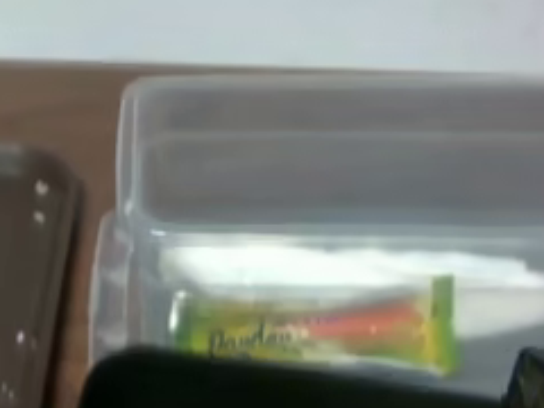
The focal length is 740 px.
the wrapper near (320, 325) vs the surface at (109, 397), which is further away
Tell me briefly. Answer: The wrapper near (320, 325) is the farther one.
depth from camera for the surface at (393, 313)
Tell me briefly. Answer: The depth is 368mm.
What distance separates the surface at (320, 363) from the camera? Tell me briefly. Answer: I'd estimate 352mm.
How far does the camera sit from the surface at (234, 384)? Tell me briefly. Answer: I'd say 320mm.
